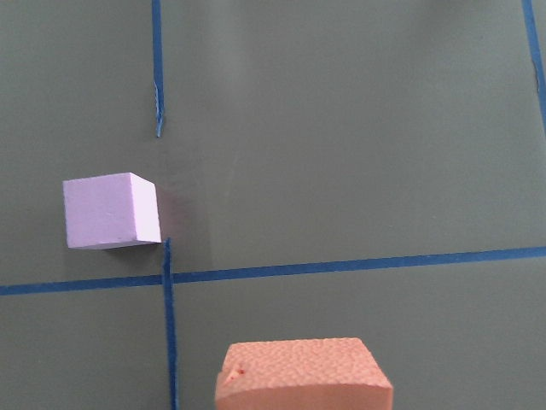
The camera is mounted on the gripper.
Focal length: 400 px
- For this image, determine the depth of point (325,131). Measure in centimeters.
= 40.8
- what is distance of point (76,94) to the camera
Measure in centimeters.
= 42.6
- What is the distance between the camera and point (219,86) in centimeters?
= 41.9
